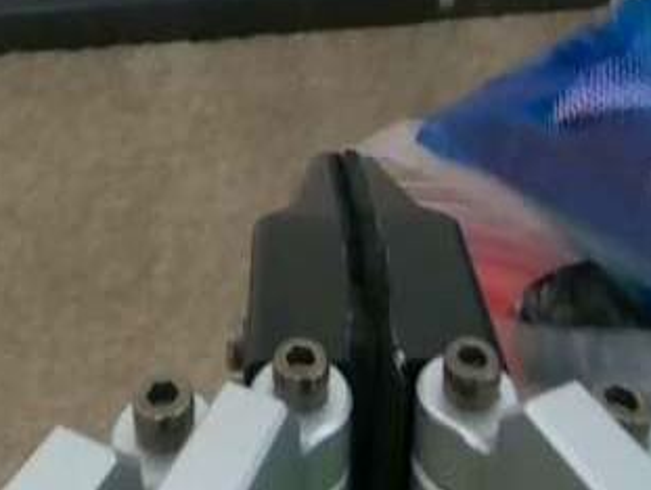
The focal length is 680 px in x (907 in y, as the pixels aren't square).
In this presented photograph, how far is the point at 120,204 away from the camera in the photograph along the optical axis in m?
0.458

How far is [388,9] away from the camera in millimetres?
545

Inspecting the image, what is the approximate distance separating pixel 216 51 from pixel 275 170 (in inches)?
3.22

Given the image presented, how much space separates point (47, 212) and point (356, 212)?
371mm

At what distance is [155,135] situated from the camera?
1.566 feet

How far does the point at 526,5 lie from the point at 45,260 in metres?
0.426

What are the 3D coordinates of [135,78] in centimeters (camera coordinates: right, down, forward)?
(-13.7, -9.0, 48.0)

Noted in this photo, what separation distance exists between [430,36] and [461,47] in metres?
0.030

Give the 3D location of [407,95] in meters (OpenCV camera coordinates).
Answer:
(0.067, -0.092, 0.555)

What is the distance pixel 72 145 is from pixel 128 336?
107 millimetres

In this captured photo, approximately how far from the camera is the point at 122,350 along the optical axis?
43.8 centimetres

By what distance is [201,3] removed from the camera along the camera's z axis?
471 mm

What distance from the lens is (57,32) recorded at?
1.474 ft

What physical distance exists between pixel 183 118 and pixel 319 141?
0.105 metres

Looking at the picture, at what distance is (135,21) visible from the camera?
463 mm

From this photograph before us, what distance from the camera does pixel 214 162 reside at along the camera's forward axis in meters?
0.488

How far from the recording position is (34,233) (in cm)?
43.5

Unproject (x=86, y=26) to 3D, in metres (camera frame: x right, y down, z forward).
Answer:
(-0.163, -0.113, 0.453)
